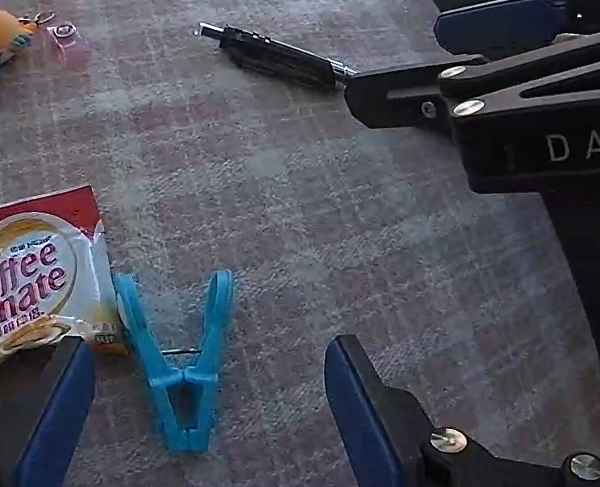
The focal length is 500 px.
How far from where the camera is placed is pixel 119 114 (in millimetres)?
162

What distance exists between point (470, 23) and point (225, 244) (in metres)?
0.129

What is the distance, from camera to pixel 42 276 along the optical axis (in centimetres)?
12.9

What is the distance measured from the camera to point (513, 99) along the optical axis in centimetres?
9.2

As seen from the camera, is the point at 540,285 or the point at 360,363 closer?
the point at 360,363

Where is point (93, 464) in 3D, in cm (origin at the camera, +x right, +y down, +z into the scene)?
(-5.4, 6.1, 11.7)

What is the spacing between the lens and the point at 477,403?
16.2cm

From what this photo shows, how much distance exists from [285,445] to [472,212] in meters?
0.119

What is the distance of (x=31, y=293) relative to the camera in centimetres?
12.5

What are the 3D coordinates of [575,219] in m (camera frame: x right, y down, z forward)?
(0.126, -0.009, 0.199)

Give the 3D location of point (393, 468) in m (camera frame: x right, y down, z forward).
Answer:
(0.017, 0.037, 0.076)

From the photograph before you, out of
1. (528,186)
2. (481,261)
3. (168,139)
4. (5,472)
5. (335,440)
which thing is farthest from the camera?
(481,261)

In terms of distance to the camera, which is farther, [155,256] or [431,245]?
[431,245]

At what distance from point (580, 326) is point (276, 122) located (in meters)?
0.158

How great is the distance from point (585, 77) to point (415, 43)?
0.164m

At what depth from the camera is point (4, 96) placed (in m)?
0.152

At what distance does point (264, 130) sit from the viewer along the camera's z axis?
0.180m

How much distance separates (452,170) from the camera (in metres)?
0.203

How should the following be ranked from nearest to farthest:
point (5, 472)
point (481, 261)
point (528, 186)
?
point (5, 472) < point (528, 186) < point (481, 261)

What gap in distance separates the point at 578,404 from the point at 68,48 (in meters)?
0.253

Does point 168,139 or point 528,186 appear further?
point 168,139

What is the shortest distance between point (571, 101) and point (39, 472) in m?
0.117

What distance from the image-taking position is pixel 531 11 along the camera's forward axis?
6.10 inches
